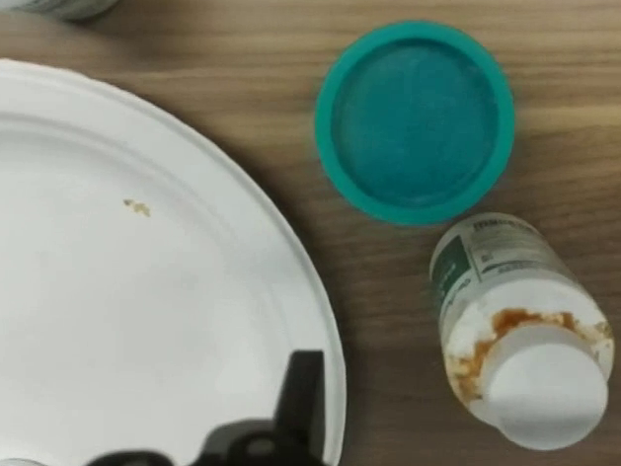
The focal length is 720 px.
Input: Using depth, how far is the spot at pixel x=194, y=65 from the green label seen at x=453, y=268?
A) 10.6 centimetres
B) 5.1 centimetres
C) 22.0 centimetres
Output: A)
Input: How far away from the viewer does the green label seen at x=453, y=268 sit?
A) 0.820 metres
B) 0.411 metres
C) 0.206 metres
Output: C)
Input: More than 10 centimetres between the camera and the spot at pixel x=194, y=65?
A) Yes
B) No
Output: A)
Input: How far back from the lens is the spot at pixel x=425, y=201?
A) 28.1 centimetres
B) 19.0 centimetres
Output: B)
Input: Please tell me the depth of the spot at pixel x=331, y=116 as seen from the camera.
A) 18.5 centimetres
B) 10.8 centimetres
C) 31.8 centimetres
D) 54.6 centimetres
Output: A)
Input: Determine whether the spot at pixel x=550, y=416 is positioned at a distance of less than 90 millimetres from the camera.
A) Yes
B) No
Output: B)
